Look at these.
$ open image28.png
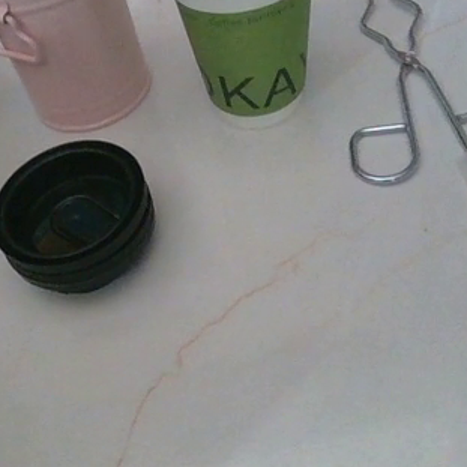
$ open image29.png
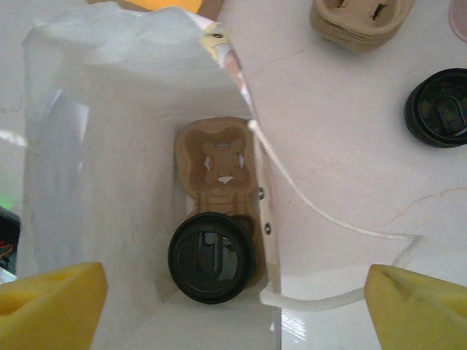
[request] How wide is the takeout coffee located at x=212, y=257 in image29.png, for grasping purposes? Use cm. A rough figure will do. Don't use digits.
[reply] nine centimetres
